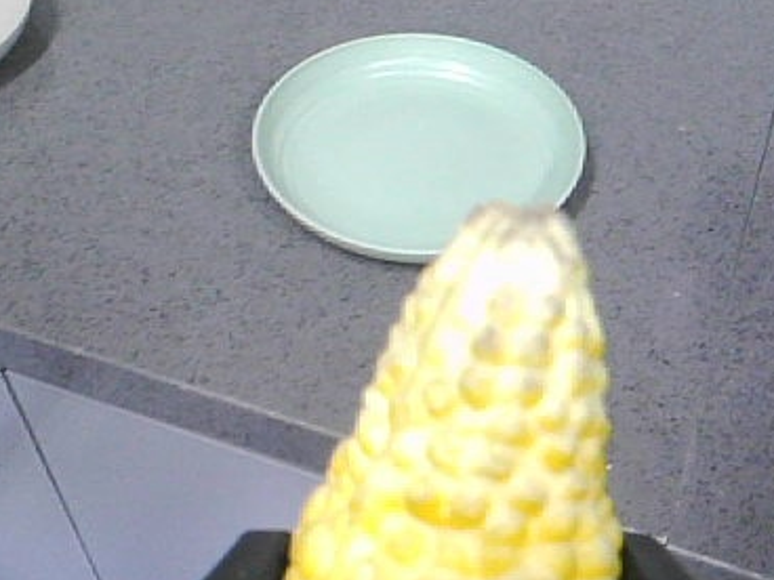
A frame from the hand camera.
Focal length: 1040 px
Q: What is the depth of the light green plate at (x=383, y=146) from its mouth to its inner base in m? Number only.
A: 0.020
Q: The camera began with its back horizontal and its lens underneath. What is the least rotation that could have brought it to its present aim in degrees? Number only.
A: 42
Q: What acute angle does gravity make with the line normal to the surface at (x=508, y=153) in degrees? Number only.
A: 6
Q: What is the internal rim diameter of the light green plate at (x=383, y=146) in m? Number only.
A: 0.185
